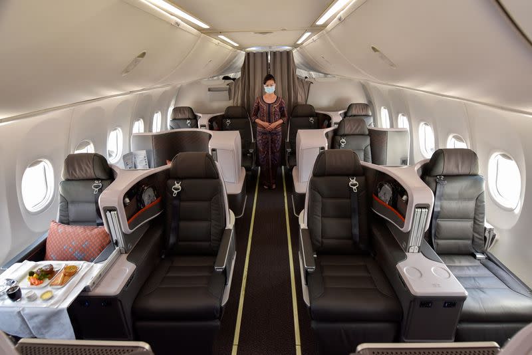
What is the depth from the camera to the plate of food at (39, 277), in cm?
200.2
